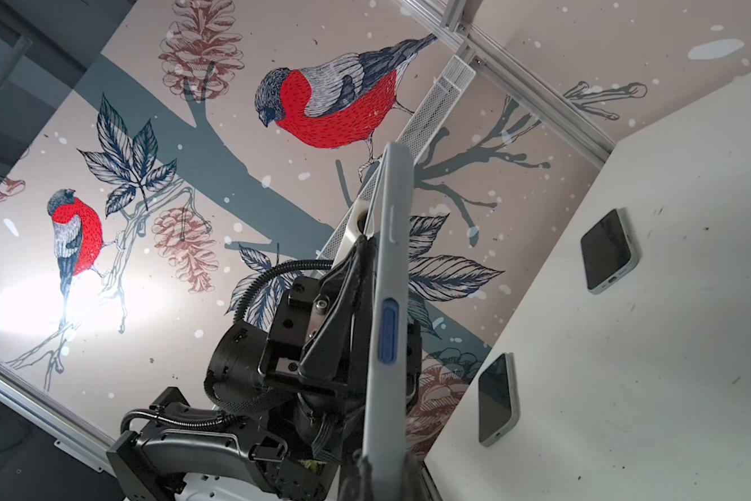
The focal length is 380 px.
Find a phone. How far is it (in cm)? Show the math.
Pixel: (611, 257)
Opposite edges: (583, 261), (631, 240)
Apparent size = √((631 − 583)² + (261 − 240)²) = 52 px
True size ≈ 7.2 cm
Distance from the camera = focal length × true size ÷ apparent size = 380 × 7.2 ÷ 52 = 52.6 cm
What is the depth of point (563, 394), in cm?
47.7
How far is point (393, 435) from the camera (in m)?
0.097
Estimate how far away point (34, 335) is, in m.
0.710
